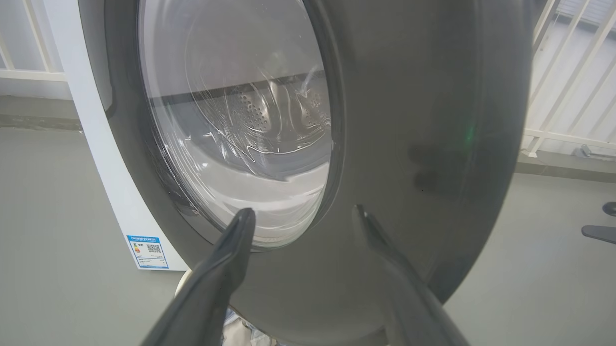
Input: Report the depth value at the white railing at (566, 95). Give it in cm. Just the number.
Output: 107.6
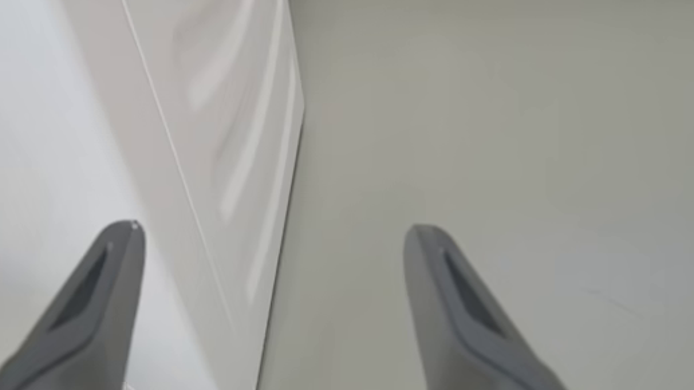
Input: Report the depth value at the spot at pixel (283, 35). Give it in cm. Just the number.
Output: 64.8
